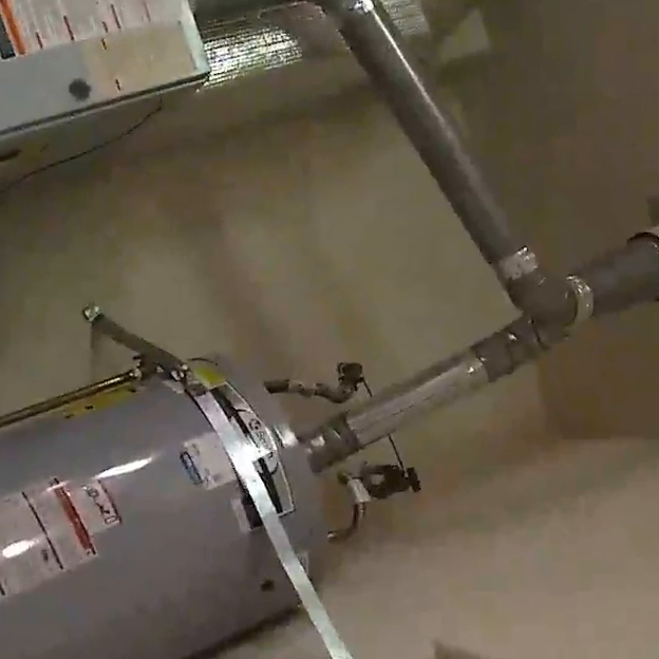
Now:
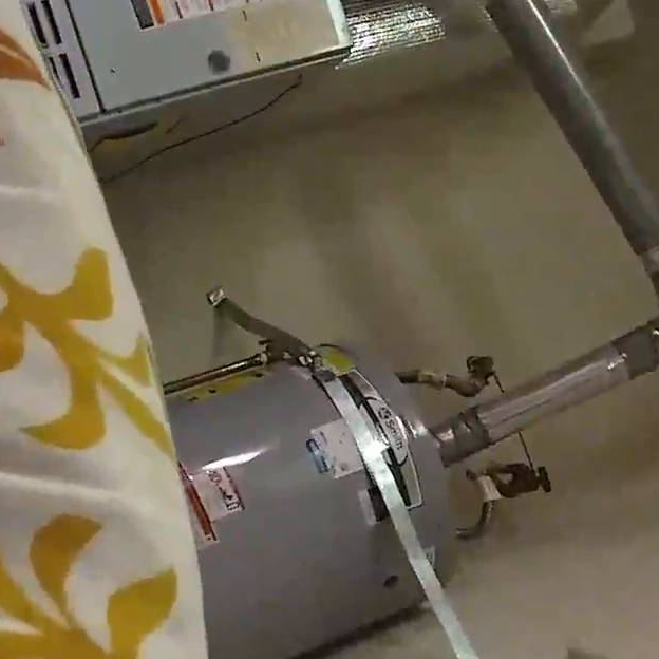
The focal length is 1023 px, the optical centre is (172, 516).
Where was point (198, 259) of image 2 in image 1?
[72, 276]
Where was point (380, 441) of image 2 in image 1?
[251, 451]
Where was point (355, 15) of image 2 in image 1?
[213, 40]
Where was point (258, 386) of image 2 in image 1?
[133, 400]
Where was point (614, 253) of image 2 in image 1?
[469, 263]
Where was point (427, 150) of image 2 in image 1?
[292, 164]
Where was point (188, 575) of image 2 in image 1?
out of view
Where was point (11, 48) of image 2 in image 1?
out of view
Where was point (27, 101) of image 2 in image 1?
out of view
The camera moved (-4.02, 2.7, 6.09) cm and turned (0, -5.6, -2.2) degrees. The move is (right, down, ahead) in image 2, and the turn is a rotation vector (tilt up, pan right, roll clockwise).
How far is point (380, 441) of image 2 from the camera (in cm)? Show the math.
In image 1: (251, 451)
Lens distortion: small
Without the rotation = (251, 451) rotated by (0, 5.6, 2.2) degrees = (355, 455)
Parallax in x = 355 - 380 = -25 px
Pixels from centre = 355 - 172 = 183 px
Depth = (focal length · move right - pixels from centre · move ahead) / parallax = (1023 · (-4.02) - 183 · 6.09) / (-25) = (-4112.46 - 1114.47) / (-25) = -5226.93 / (-25) = 209.1 cm
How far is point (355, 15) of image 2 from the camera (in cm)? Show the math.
In image 1: (213, 40)
Lens distortion: too large to triangulate
Estimated depth ≈ 200.2 cm
